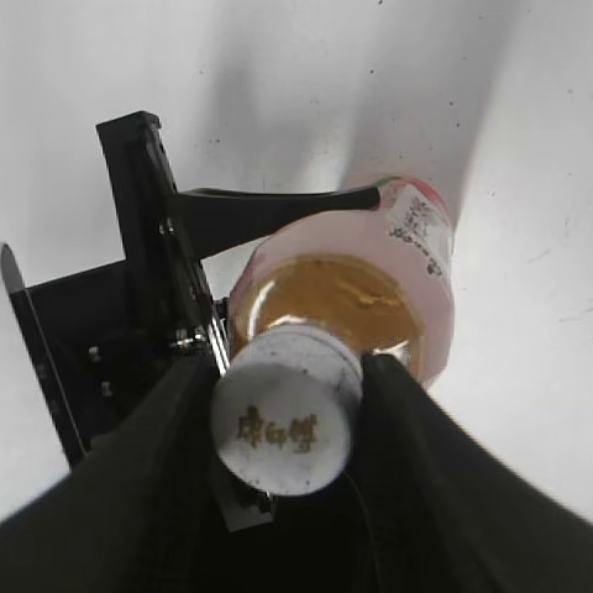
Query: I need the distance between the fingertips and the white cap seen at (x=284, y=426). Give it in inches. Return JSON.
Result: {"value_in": 0.6}
